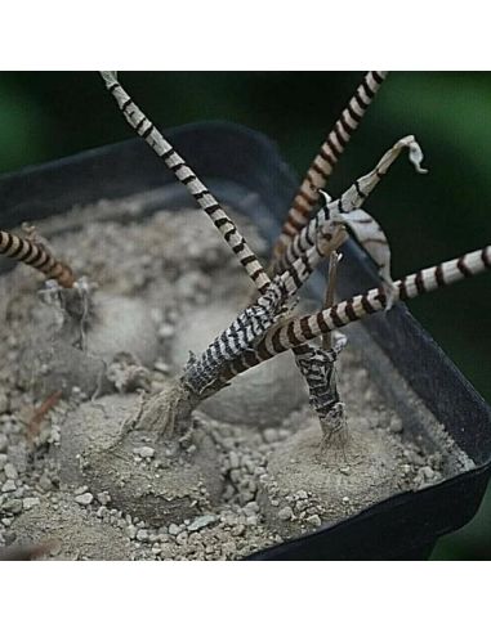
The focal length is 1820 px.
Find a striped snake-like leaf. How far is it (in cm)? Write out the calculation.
Pixel: (188, 182)
Edges: (103, 71), (268, 284)
Span in the image = sqrt((268 - 103)**2 + (284 - 71)**2) = 269 px
Real span ~ 5.5 cm
Distance from the camera = focal length * real span / span in the image = 1820 * 5.5 / 269 = 37.2 cm
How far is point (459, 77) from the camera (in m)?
0.47
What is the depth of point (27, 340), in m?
0.42
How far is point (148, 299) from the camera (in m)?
0.44
